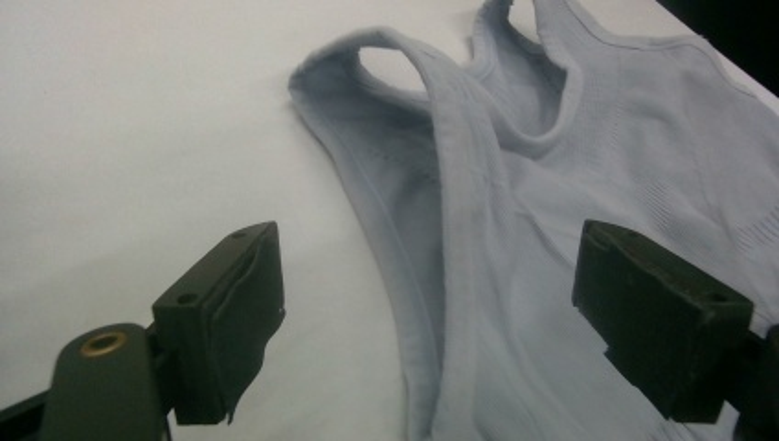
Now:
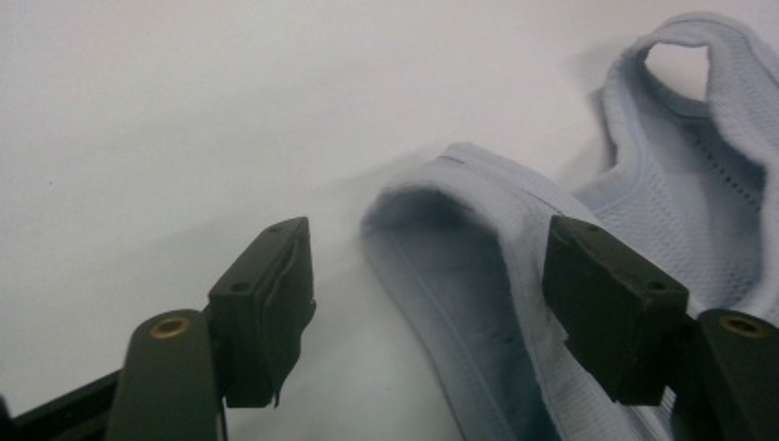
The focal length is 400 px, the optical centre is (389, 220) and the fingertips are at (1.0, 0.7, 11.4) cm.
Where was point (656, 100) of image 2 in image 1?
[516, 44]
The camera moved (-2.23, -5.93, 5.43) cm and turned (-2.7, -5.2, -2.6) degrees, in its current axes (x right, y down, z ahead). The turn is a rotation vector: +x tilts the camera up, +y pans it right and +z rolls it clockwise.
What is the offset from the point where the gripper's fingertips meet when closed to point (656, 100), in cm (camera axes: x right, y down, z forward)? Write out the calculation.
Same point in image 1: (516, 44)
Lens distortion: small
Without the rotation = (516, 44) rotated by (2.7, 5.2, 2.6) degrees = (570, 21)
Disparity in x = 570 - 656 = -86 px
Pixels from centre = 570 - 389 = 181 px
Depth = (focal length * move right - pixels from centre * move ahead) / disparity = (400 * (-2.23) - 181 * 5.43) / (-86) = (-892 - 982.83) / (-86) = -1874.83 / (-86) = 21.8 cm
Right of the camera ~ 14.7 cm
Down from the camera ~ -6.7 cm
From the fingertips = (right, down, depth) - fingertips = (14.7, -6.7, 21.8) - (1.0, 0.7, 11.4) = (13.7, -7.4, 10.4) cm
Would closing now pinch that exact spot? no
